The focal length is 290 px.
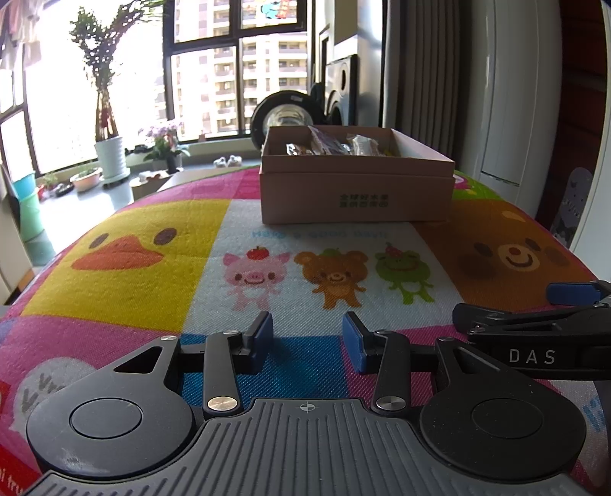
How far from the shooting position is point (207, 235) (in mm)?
270

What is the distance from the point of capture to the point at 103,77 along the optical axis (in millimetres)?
1681

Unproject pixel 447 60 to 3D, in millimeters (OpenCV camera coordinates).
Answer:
(473, -662, 709)

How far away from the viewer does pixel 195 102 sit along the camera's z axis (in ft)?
7.82

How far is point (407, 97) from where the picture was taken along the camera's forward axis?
795 mm

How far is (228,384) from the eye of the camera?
7.0 cm

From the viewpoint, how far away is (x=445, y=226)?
0.969 ft

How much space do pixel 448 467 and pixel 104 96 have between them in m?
2.96

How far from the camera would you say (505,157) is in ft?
2.34

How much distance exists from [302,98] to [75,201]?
204.4 centimetres

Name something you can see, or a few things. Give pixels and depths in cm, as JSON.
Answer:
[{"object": "cardboard box", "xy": [357, 190], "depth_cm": 27.2}, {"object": "tall potted plant", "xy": [109, 114], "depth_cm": 188.8}, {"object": "desk", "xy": [114, 237], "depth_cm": 26.8}]

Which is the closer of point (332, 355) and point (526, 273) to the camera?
point (332, 355)

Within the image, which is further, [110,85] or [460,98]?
[110,85]

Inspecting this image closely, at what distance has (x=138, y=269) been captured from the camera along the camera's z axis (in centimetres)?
22.4

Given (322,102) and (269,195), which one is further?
(322,102)

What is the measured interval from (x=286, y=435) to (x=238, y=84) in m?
2.92

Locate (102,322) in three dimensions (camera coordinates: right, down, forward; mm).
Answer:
(-153, 50, 170)

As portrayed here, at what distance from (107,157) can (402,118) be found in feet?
7.88
